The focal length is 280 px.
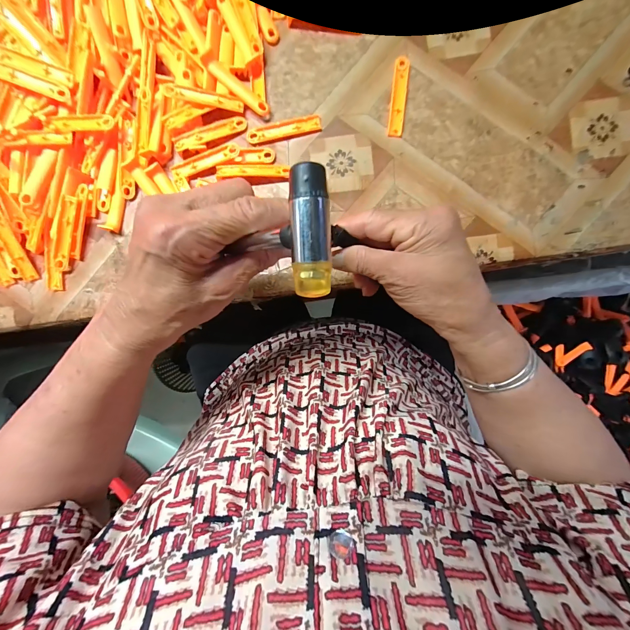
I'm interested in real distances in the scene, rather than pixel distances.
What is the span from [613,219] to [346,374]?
1.020 ft

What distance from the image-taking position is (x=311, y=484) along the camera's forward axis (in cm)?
18.2

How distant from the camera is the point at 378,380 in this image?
0.29m

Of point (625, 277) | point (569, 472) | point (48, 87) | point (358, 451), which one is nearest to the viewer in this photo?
point (358, 451)

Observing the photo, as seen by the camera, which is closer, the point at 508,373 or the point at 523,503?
the point at 523,503

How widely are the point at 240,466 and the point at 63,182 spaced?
326mm

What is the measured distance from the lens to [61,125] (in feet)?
0.90

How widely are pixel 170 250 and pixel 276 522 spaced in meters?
0.17

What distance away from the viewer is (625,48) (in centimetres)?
27.9

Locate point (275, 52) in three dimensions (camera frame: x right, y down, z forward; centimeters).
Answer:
(-4.0, -26.9, 28.9)

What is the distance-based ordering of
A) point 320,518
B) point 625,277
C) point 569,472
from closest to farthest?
point 320,518 → point 569,472 → point 625,277

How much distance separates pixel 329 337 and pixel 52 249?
315 millimetres

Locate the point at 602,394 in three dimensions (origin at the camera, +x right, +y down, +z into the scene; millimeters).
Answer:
(621, 171, 608)

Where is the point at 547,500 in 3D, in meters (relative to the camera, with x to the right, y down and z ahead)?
(0.185, 0.147, 0.224)

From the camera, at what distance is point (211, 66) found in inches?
10.93

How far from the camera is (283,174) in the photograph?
0.29 m

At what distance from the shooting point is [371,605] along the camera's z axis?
132 millimetres

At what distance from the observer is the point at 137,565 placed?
160 mm

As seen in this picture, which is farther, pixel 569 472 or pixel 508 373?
pixel 569 472

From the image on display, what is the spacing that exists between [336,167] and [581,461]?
13.20 inches

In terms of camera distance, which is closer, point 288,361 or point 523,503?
point 523,503

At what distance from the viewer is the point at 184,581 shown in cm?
14.9

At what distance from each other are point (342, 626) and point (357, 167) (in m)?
0.33
